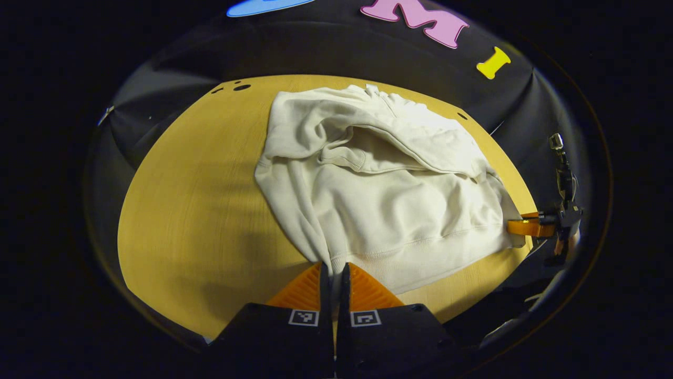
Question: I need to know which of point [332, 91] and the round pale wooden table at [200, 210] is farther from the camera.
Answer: Farther: point [332, 91]

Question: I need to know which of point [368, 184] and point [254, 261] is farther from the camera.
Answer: Farther: point [368, 184]

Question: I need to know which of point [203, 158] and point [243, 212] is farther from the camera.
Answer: Farther: point [203, 158]

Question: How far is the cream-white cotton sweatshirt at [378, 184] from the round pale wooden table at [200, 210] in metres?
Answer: Roughly 0.218 m in a straight line.

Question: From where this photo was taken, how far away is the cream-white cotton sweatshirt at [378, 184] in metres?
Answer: The depth is 0.190 m.

